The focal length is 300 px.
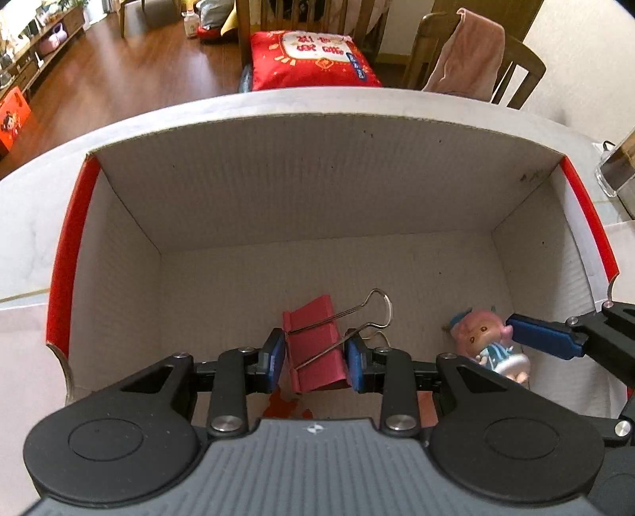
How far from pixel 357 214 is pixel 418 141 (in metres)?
0.06

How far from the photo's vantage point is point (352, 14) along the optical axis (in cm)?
103.3

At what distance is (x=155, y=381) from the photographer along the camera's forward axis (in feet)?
0.27

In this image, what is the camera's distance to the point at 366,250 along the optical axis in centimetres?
20.9

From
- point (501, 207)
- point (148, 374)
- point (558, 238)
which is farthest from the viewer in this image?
point (501, 207)

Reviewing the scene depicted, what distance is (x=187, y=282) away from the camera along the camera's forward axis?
0.610 feet

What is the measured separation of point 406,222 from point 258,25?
1.54 meters

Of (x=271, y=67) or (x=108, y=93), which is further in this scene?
(x=108, y=93)

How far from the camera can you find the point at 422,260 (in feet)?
0.69

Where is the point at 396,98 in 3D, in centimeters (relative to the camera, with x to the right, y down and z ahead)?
(9.6, -19.3, 29.7)

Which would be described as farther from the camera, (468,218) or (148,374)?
(468,218)

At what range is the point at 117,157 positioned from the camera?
0.11m

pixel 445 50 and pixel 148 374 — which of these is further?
pixel 445 50

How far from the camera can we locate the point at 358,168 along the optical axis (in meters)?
0.15

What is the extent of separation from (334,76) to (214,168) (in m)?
0.68

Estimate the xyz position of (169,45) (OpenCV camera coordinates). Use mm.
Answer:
(-1132, -1711, 1644)

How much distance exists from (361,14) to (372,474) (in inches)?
43.62

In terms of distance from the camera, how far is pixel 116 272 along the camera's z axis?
123mm

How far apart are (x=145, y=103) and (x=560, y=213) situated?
74.44 inches

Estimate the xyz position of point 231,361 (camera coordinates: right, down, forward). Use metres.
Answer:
(-0.029, 0.034, 0.097)

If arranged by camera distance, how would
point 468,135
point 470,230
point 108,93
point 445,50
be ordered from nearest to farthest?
point 468,135 < point 470,230 < point 445,50 < point 108,93

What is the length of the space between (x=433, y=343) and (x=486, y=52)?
0.82 m

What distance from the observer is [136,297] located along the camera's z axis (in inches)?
5.69
